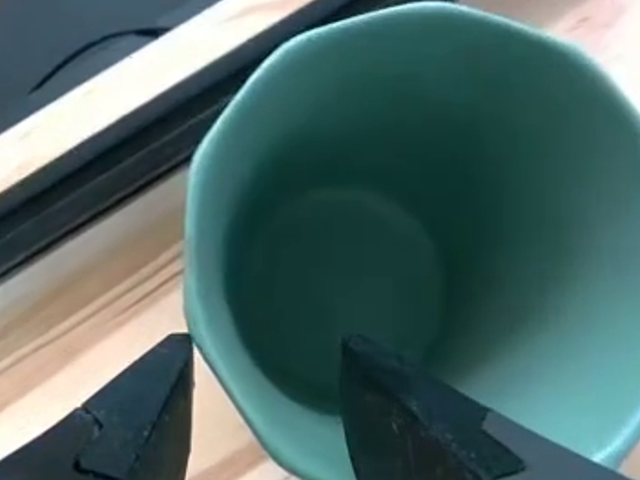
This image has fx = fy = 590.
Quick one: depth of the spot at (398, 338)? Reply in plain English. The depth is 16.9 cm.
the depth at the spot at (84, 176)? Reply in plain English. The spot at (84, 176) sits about 17.6 cm away.
Depth of the spot at (77, 199) from the viewer? Reply in plain English. I'd say 17.5 cm.
From the camera, how far is the spot at (146, 285)? Reply in plain English. Roughly 18.8 cm.
Tell me the distance from the viewpoint to the spot at (61, 165). Reply in plain English. Depth: 17.5 cm.
Tell me how far into the scene the spot at (66, 451) sits, measured from the camera. Reply in plain English. About 5.9 cm from the camera.
Find the distance between the spot at (61, 165) and the spot at (77, 199). Reply in plain English. Approximately 1.2 cm.
Tell me the distance from the viewpoint to the spot at (172, 83). Reply in plain English. Roughly 19.2 cm.
